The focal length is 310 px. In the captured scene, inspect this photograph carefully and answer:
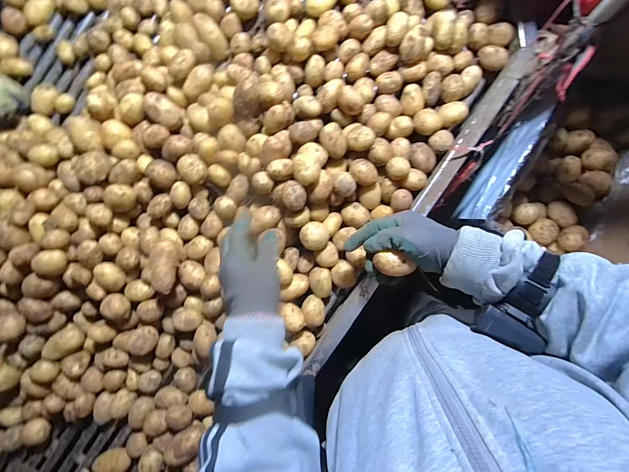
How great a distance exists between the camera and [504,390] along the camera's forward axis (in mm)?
248

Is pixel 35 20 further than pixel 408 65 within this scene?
Yes

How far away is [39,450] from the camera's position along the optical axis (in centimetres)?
63.5

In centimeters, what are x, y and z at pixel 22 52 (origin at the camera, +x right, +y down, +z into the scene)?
(-62.7, -39.4, 67.2)

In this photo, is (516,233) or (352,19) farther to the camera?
(352,19)

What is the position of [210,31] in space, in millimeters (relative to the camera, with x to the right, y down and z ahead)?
(-190, -375, 573)

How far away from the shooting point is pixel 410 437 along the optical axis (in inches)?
9.68

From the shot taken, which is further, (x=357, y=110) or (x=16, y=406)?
(x=16, y=406)

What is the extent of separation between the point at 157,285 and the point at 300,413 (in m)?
0.300

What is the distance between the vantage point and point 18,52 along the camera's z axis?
0.661 metres

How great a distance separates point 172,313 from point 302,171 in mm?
359

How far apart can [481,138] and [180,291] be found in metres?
0.590

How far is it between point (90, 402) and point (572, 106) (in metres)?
1.115

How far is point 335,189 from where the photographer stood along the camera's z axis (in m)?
0.532

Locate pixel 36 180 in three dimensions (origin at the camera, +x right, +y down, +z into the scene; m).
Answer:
(-0.474, -0.094, 0.533)

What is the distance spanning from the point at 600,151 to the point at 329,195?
56.8cm

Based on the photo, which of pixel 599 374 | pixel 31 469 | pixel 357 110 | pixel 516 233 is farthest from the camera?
pixel 31 469

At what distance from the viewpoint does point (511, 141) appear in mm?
587

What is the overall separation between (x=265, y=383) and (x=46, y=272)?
1.427ft

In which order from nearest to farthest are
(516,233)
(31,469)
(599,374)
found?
(599,374) → (516,233) → (31,469)

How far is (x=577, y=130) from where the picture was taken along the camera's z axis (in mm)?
653

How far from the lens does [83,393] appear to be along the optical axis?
58.3 centimetres

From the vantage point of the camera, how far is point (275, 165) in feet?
1.667
